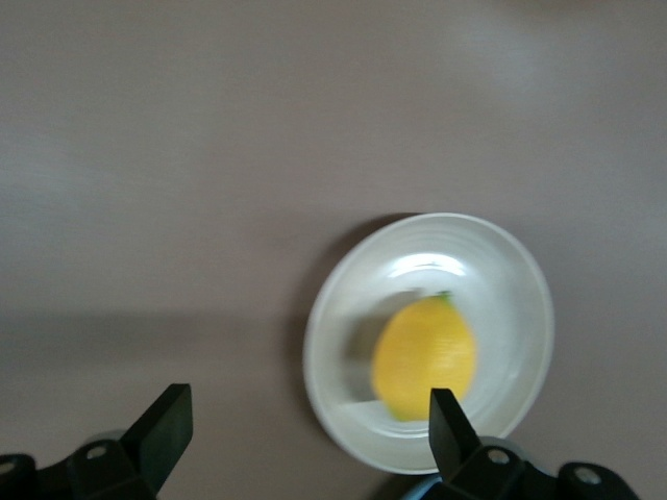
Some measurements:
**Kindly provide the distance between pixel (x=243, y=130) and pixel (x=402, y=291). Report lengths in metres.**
0.158

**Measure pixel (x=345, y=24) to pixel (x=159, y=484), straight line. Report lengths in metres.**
0.284

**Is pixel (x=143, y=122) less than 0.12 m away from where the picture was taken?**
No

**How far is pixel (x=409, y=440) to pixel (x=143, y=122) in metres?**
0.291

